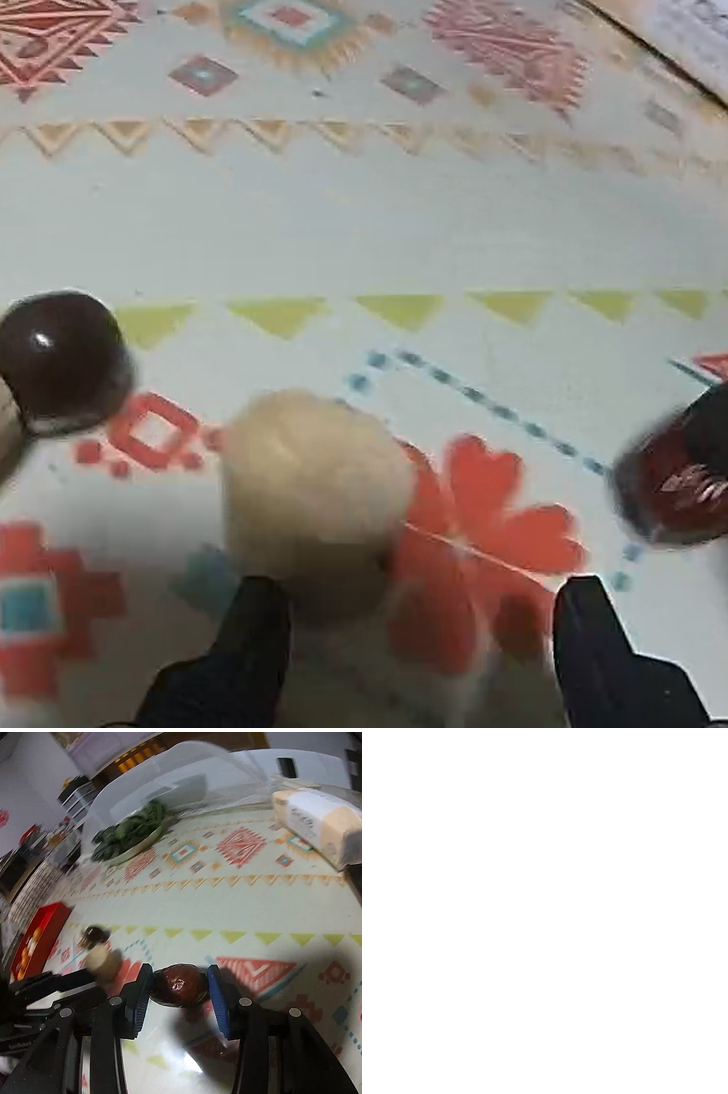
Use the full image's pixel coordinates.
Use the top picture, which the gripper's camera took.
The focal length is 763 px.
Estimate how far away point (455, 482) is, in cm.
15.9
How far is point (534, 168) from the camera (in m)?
0.24
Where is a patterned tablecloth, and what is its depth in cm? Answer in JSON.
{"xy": [303, 207], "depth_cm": 19.4}
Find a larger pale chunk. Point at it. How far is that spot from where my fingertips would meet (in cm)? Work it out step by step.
Where the fingertips would meet: at (420, 596), depth ≈ 13.1 cm
Larger pale chunk: at (317, 485), depth ≈ 12.1 cm
Ahead = object depth − fingertip depth = 12.1 − 13.1 = -1.0 cm
Right of the fingertips ≈ -1.6 cm
Down from the fingertips ≈ -2.1 cm
Distance = √(ahead² + right² + down²) = √((-1.0)² + (-1.6)² + (-2.1)²) = 2.8 cm
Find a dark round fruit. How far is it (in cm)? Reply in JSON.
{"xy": [57, 356], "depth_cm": 12.1}
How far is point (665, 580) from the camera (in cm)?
16.0
